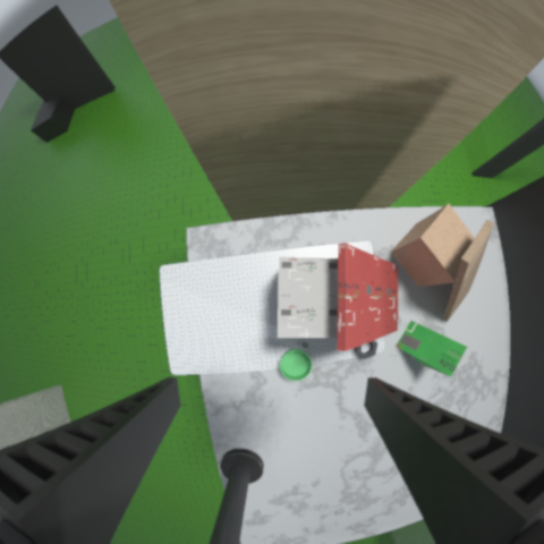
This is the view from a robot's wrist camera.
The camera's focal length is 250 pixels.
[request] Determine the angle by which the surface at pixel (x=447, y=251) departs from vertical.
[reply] Around 90°.
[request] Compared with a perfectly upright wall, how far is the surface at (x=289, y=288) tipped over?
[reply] Around 90°.
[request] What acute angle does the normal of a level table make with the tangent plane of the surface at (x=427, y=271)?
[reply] Around 0°.
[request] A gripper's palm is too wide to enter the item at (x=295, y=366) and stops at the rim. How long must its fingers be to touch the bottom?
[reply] Around 2.4 centimeters.
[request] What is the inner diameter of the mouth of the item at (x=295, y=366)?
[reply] Around 5.3 centimeters.
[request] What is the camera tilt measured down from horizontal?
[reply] Around 83°.
